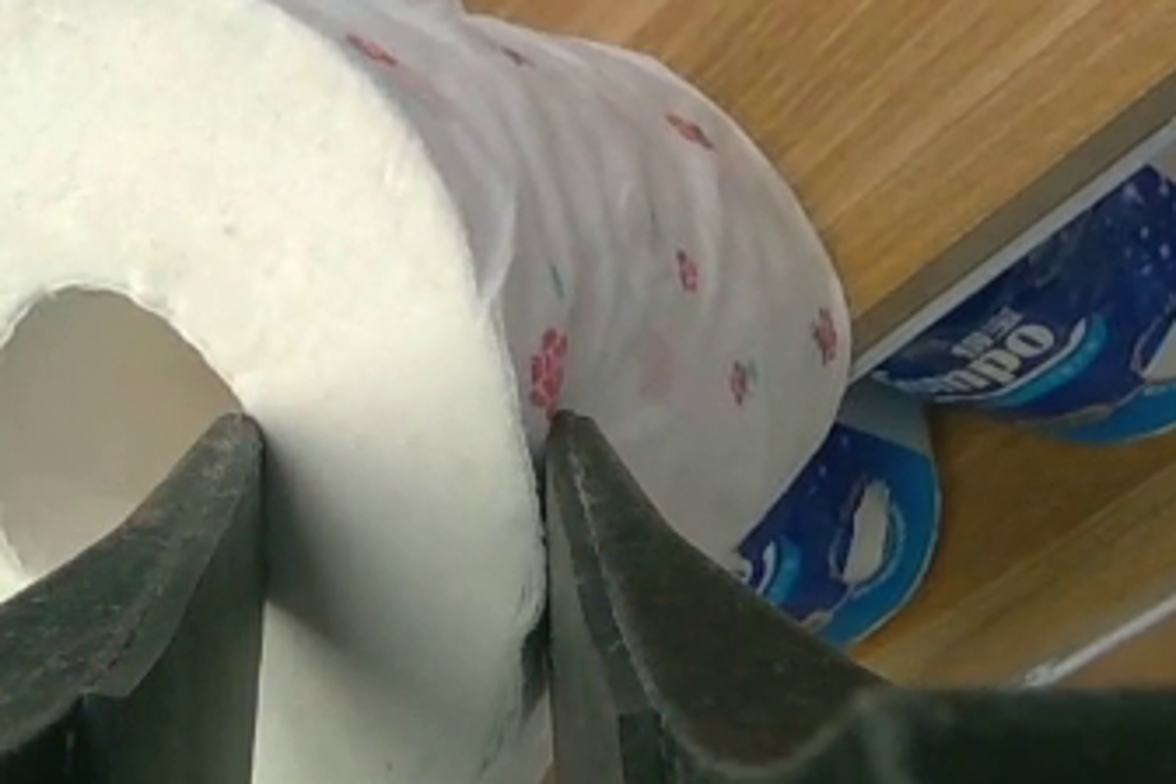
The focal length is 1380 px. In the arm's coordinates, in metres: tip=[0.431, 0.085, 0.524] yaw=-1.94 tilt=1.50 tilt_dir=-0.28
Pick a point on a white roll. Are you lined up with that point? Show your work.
White roll: at (138, 204)
Spot straight below the gripper: (415, 454)
Error right in the image ≈ 0.001 m
Error up in the image ≈ 0.017 m
Image right, in the arm's axes = (cos(yaw), sin(yaw)) = (cos(-1.94), sin(-1.94)) = (-0.361, -0.933)
Image up, in the arm's axes = (-sin(yaw), cos(yaw)) = (0.933, -0.361)
Move = error right × image right + error up × image up = 0.001 × (-0.361, -0.933) + 0.017 × (0.933, -0.361) = (0.016, -0.007) m
Target = tip + move = (0.431, 0.085) + (0.016, -0.007) = (0.447, 0.078) m
Distance to move = √(0.016² + (-0.007)²) = 0.017 m
Lined up (within 0.02 m)? 0.017 < 0.02, so yes
